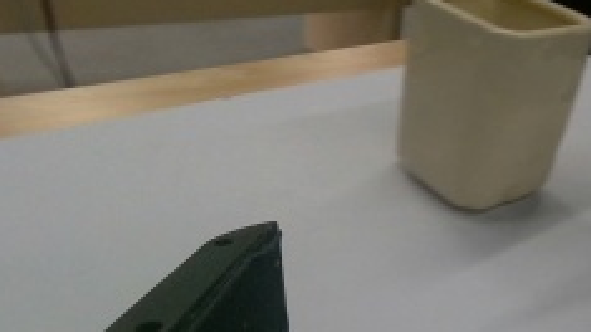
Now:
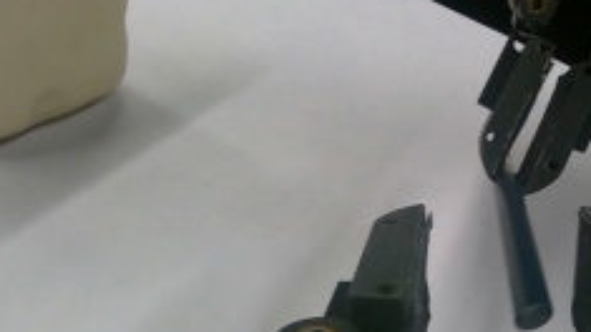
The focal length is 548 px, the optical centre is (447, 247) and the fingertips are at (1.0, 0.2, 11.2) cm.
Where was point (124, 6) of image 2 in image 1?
[559, 141]
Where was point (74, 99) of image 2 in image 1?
[521, 191]
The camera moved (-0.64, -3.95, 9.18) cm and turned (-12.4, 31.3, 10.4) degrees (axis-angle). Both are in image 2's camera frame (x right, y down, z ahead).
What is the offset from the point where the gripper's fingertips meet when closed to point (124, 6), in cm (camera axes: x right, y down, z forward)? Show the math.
Same point in image 1: (559, 141)
Lens distortion: small
With the camera's turn undone = (559, 141) rotated by (12.4, -31.3, -10.4) degrees = (211, 7)
Parallax in x = 211 − 124 = 87 px
Pixels from centre = 211 − 447 = -236 px
Depth = (focal length × move right − pixels from centre × move ahead) / parallax = (548 × (-0.64) − (-236) × 9.18) / 87 = (-350.72 − (-2166.48)) / 87 = 1815.76 / 87 = 20.9 cm
Right of the camera ≈ -12.5 cm
Down from the camera ≈ -9.3 cm
From the fingertips = (right, down, depth) − fingertips = (-12.5, -9.3, 20.9) − (1.0, 0.2, 11.2) = (-13.5, -9.5, 9.7) cm
If I closed now, would that point be between the fingertips? no
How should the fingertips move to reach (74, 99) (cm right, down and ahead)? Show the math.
Same point in image 1: (521, 191)
Lens distortion: small
With the camera's turn undone = (521, 191) rotated by (12.4, -31.3, -10.4) degrees = (177, 69)
Parallax in x = 177 − 74 = 103 px
Pixels from centre = 177 − 447 = -270 px
Depth = (focal length × move right − pixels from centre × move ahead) / parallax = (548 × (-0.64) − (-270) × 9.18) / 103 = (-350.72 − (-2478.6)) / 103 = 2127.88 / 103 = 20.7 cm
Right of the camera ≈ -14.3 cm
Down from the camera ≈ -5.6 cm
From the fingertips = (right, down, depth) − fingertips = (-14.3, -5.6, 20.7) − (1.0, 0.2, 11.2) = (-15.3, -5.8, 9.5) cm
If I closed now, would that point be between the fingertips? no
